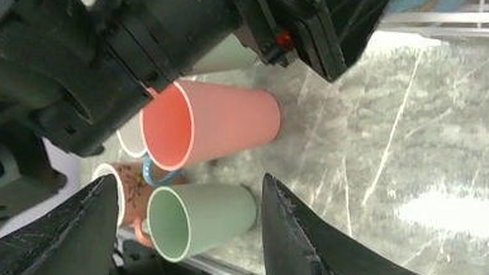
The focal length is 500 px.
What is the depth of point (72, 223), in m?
0.104
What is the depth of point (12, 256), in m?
0.087
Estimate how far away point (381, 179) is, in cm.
43.9
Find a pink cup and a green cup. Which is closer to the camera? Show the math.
Pink cup: at (199, 122), depth ≈ 44.1 cm
Green cup: at (193, 219), depth ≈ 49.2 cm
Comparison: 44.1 < 49.2
Closer to the camera: pink cup
